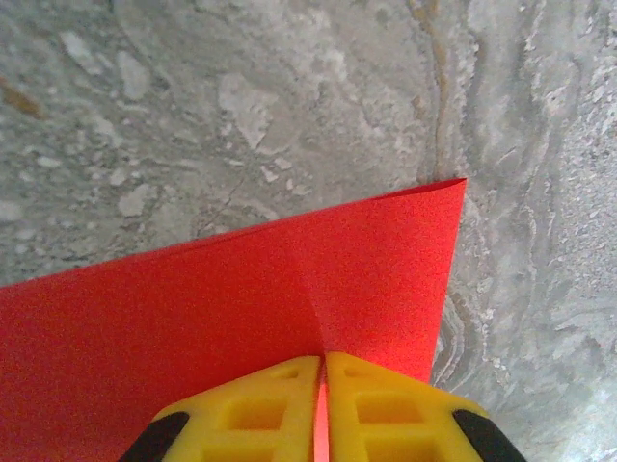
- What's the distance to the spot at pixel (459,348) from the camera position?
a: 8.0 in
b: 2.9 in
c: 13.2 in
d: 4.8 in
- d
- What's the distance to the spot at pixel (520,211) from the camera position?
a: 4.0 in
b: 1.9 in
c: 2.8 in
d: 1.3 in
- a
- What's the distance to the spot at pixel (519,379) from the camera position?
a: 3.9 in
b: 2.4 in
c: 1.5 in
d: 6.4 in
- d
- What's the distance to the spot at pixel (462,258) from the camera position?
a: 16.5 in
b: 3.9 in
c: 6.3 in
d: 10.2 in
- b
